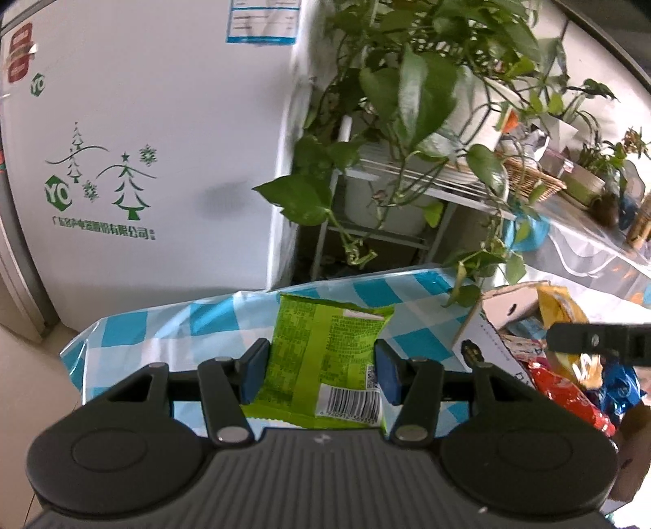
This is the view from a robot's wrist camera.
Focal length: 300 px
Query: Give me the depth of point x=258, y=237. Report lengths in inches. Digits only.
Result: 13
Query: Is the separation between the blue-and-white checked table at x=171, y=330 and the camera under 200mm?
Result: nope
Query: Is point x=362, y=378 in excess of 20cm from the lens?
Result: nope
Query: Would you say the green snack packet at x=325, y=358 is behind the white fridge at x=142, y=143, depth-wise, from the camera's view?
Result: nope
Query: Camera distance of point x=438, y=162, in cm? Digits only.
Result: 33
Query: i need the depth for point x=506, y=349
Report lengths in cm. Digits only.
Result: 25
